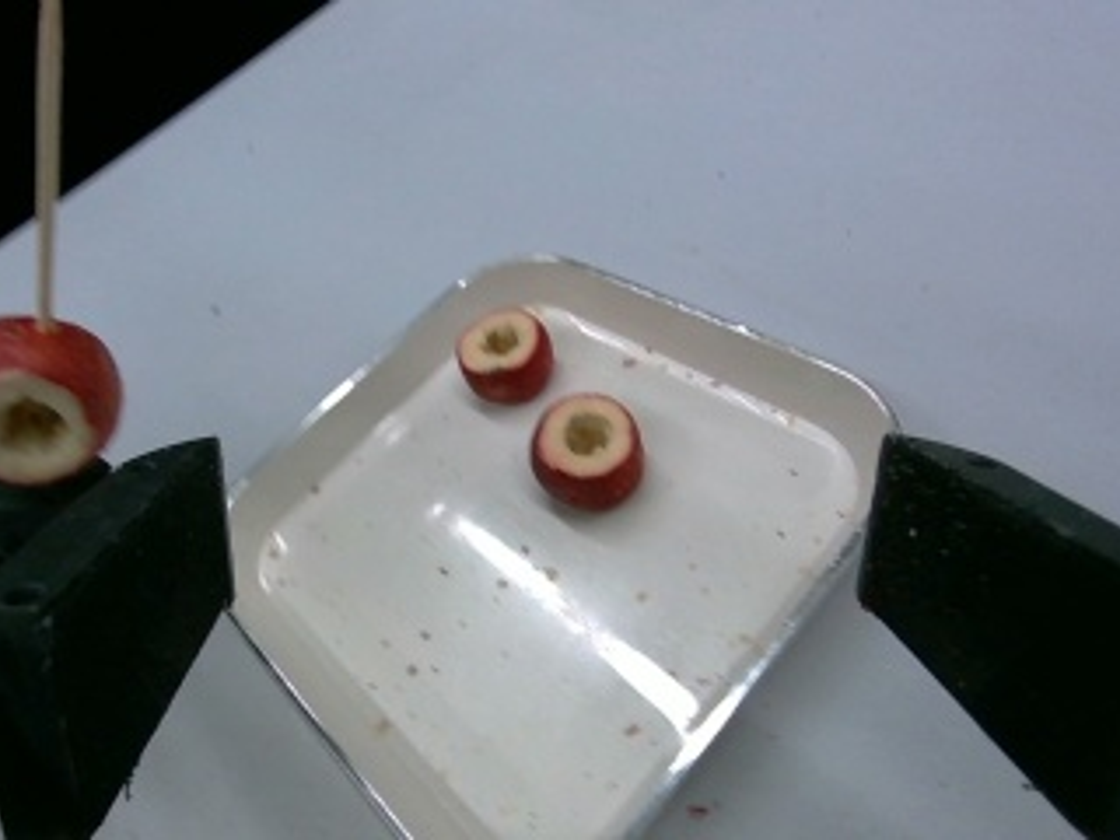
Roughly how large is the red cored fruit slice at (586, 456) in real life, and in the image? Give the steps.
Physical size ≈ 3.1 cm
Opposite edges: (586, 393), (586, 509)
Apparent size = 509 − 393 = 116 px
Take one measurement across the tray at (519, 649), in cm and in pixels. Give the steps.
Physical size ≈ 15.2 cm
Opposite edges: (351, 770), (707, 315)
Apparent size = √((707 − 351)² + (770 − 315)²) = 578 px
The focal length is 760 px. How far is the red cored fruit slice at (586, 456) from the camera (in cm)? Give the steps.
Depth = focal length × physical size ÷ apparent size = 760 × 3.1 ÷ 116 = 20.3 cm
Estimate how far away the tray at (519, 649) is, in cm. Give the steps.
Depth = focal length × physical size ÷ apparent size = 760 × 15.2 ÷ 578 = 20.0 cm
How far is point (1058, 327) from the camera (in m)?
0.199
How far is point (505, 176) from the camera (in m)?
0.327
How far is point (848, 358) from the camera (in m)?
0.214
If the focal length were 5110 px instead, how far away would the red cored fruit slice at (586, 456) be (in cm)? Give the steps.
Depth = focal length × physical size ÷ apparent size = 5110 × 3.1 ÷ 116 = 136.6 cm
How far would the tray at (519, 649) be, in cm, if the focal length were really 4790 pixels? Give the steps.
Depth = focal length × physical size ÷ apparent size = 4790 × 15.2 ÷ 578 = 126.0 cm
